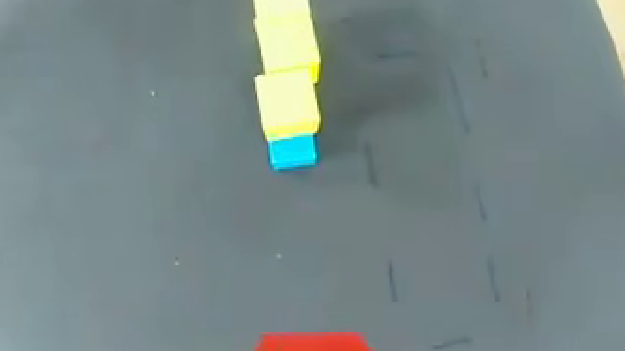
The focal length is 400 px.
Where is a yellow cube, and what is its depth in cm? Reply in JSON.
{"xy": [288, 102], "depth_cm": 20.1}
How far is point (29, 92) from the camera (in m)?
0.274
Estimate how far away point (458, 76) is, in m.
0.296
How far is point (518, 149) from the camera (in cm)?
29.8
